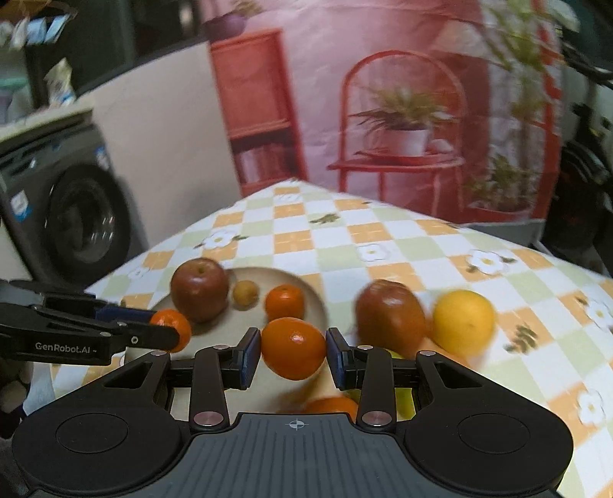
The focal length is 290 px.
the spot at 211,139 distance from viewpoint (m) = 1.038
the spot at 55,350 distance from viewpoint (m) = 0.109
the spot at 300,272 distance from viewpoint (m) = 0.348
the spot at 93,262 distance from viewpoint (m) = 0.894
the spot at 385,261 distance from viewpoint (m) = 0.341
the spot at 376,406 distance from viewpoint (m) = 0.061
